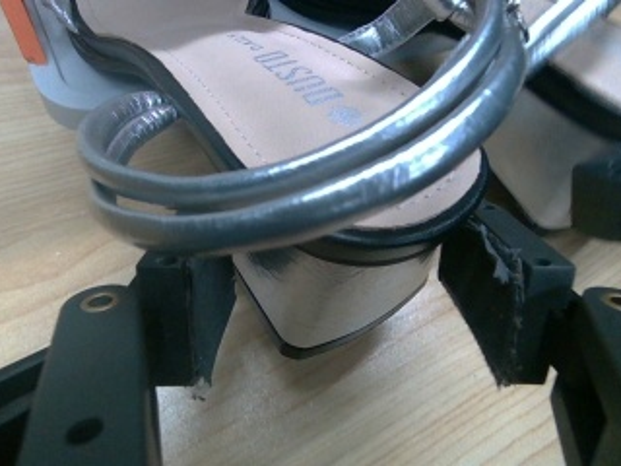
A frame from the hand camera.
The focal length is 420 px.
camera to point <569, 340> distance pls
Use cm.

6.8 centimetres

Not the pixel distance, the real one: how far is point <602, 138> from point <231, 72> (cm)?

10.3 centimetres

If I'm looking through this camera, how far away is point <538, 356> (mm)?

70 millimetres

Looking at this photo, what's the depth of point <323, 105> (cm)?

8.0 centimetres

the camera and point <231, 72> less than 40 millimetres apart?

no

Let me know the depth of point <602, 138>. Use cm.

11.7 centimetres

